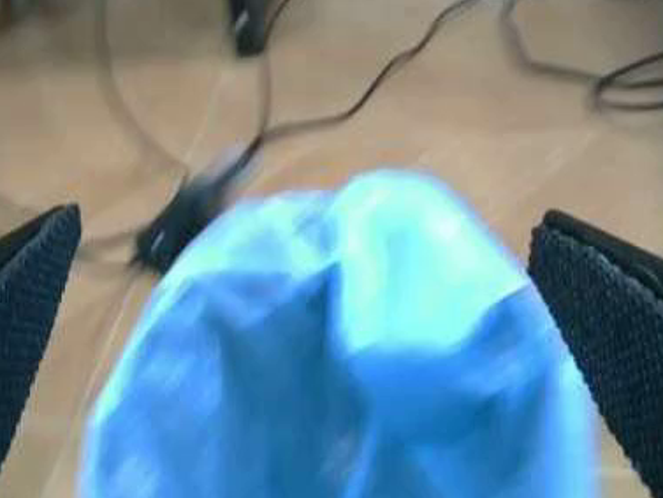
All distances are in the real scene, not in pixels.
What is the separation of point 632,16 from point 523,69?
0.200m

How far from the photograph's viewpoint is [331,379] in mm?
358

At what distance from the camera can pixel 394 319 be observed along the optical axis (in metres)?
0.310

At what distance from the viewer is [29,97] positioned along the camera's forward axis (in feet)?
3.692

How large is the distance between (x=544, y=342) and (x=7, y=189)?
91.4 cm

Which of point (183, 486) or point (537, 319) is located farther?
point (183, 486)

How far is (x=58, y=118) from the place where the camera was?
3.415 feet

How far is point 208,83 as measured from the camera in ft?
3.369

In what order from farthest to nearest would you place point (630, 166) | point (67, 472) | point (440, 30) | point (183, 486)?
point (440, 30)
point (630, 166)
point (67, 472)
point (183, 486)

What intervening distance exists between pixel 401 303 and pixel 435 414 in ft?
0.168

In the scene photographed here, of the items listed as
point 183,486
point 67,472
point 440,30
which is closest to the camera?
point 183,486

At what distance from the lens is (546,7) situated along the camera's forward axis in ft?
3.275

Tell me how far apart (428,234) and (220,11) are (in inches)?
40.89

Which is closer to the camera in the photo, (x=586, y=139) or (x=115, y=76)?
(x=586, y=139)

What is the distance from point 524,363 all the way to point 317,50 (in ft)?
2.703

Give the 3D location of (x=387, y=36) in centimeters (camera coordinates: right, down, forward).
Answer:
(9.8, -28.5, 102.3)

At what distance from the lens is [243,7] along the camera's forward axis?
0.999m

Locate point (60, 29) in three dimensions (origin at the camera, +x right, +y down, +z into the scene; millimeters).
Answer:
(-682, -415, 1343)

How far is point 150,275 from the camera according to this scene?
717 millimetres

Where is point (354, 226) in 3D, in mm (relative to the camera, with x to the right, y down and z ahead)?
(12, -10, 326)

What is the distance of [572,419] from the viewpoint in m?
0.242

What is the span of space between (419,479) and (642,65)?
68.3 cm

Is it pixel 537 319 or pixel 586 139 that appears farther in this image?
pixel 586 139
